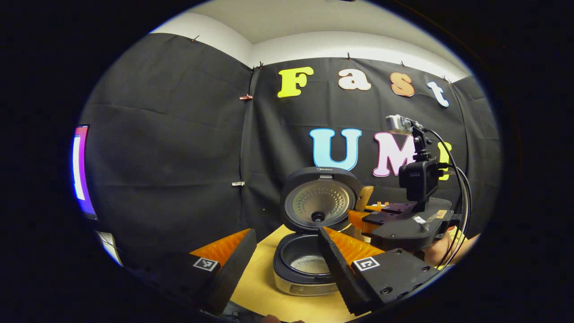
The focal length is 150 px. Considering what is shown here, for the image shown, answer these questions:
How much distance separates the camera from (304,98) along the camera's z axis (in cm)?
92.8

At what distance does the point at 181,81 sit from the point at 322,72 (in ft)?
3.24

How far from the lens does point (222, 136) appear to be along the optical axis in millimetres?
883

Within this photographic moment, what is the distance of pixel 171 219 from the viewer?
0.54 m

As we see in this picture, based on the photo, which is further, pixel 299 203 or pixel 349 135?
pixel 349 135

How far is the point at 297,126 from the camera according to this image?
3.127 feet

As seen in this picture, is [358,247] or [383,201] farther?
[383,201]

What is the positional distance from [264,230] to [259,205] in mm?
241

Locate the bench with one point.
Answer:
[265,296]

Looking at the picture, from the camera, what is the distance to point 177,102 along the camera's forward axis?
0.55 meters

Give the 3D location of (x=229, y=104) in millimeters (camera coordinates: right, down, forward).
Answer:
(-416, -487, 909)

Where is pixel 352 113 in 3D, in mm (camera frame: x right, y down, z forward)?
(435, -376, 823)

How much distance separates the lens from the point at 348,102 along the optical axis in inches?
32.58

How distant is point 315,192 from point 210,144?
2.390 ft

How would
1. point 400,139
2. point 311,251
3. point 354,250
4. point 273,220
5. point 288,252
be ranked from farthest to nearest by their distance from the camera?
1. point 273,220
2. point 400,139
3. point 311,251
4. point 288,252
5. point 354,250

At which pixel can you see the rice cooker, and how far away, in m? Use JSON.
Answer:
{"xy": [310, 265], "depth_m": 0.361}

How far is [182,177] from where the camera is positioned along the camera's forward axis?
0.63m

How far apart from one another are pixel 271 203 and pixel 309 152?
1.659 ft

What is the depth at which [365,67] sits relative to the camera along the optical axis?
2.428 ft
